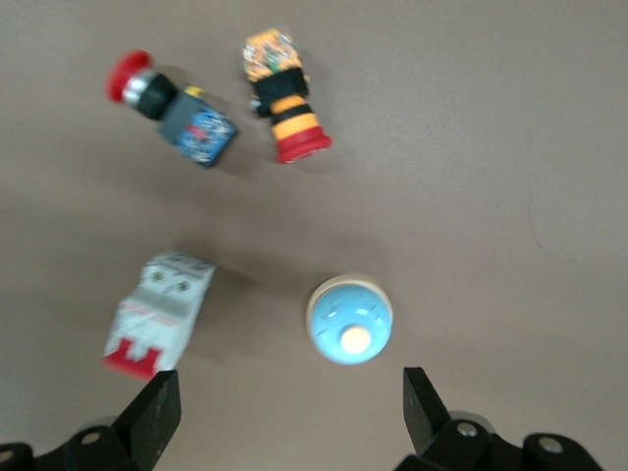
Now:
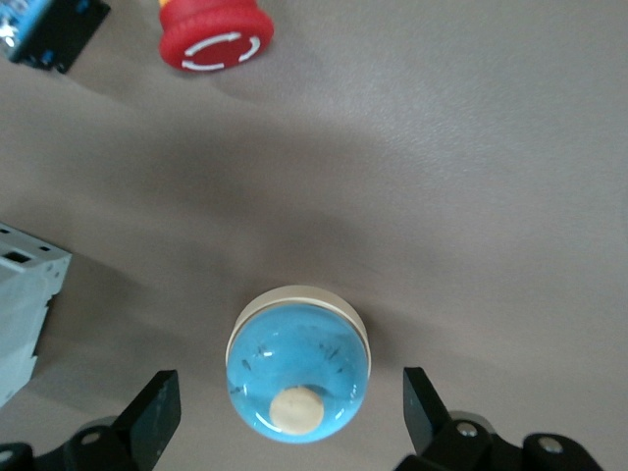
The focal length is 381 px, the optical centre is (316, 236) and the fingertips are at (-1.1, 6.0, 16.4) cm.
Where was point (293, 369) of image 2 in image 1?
[351, 317]
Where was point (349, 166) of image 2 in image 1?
[373, 205]
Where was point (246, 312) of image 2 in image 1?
[320, 290]
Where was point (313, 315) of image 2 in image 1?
[359, 289]
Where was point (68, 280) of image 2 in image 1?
[212, 281]
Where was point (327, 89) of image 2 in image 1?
[358, 165]
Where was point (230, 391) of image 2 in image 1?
[314, 335]
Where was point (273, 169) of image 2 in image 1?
[330, 209]
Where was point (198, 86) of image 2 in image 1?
[288, 167]
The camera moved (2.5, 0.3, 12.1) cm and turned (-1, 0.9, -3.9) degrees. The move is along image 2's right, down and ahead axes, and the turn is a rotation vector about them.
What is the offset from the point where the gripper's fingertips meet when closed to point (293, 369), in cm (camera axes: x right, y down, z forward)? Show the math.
Match in image 1: (351, 317)
Lens distortion: small
Corrected for the turn = (351, 317) rotated by (1, -0.9, 3.9) degrees = (340, 312)
Parallax in y = 312 - 369 = -57 px
Pixels from centre = 312 - 236 = 76 px
Depth = (focal length × move down - pixels from centre × move ahead) / parallax = (381 × 0.3 - 76 × 12.1) / (-57) = (114.3 - 919.6) / (-57) = -805.3 / (-57) = 14.1 cm
Right of the camera = (x - centre x) × depth / focal length = (293 - 316) × 14.1 / 381 = -0.9 cm
Down from the camera = (y - centre y) × depth / focal length = (369 - 236) × 14.1 / 381 = 4.9 cm
Offset = (right, down, depth) - fingertips = (-0.9, 4.9, 14.1) - (-1.1, 6.0, 16.4) = (0.2, -1.1, -2.3) cm
Between the fingers? maybe
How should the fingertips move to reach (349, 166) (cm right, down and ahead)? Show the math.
Match in image 1: (373, 205)
Lens distortion: small
Corrected for the turn = (373, 205) rotated by (1, -0.9, 3.9) degrees = (369, 202)
Parallax in y = 202 - 166 = 36 px
Pixels from centre = 202 - 236 = -34 px
Depth = (focal length × move down - pixels from centre × move ahead) / parallax = (381 × 0.3 - (-34) × 12.1) / 36 = (114.3 - (-411.4)) / 36 = 525.7 / 36 = 14.6 cm
Right of the camera = (x - centre x) × depth / focal length = (349 - 316) × 14.6 / 381 = 1.3 cm
Down from the camera = (y - centre y) × depth / focal length = (166 - 236) × 14.6 / 381 = -2.7 cm
Offset = (right, down, depth) - fingertips = (1.3, -2.7, 14.6) - (-1.1, 6.0, 16.4) = (2.4, -8.7, -1.8) cm
Between the fingers? no
